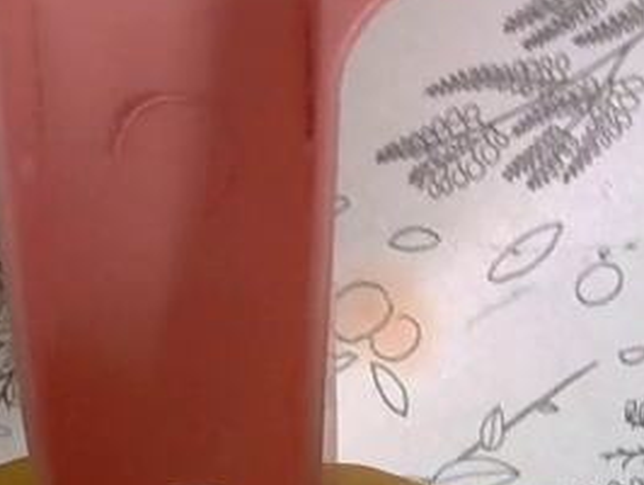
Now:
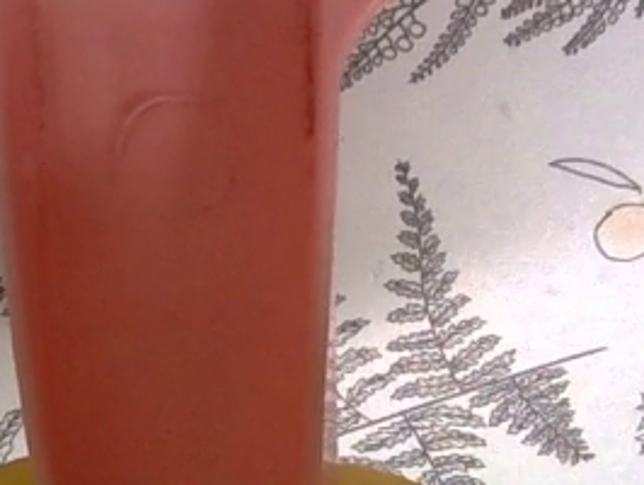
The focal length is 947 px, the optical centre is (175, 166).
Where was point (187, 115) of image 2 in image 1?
moved
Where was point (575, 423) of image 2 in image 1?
out of view
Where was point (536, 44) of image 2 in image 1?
out of view
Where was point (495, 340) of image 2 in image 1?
out of view
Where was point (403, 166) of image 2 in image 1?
out of view
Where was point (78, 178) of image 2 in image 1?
moved
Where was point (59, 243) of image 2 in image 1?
moved
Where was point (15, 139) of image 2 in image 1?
moved
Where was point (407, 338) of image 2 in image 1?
out of view
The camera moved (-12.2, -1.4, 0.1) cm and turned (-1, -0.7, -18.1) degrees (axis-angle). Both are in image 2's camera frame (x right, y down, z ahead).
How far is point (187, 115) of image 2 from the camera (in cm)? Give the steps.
Same point in image 1: it moved, so can't triangulate
Depth ≈ 6.7 cm
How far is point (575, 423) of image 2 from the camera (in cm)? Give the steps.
Same point in image 1: out of view, so can't triangulate
Depth ≈ 12.7 cm
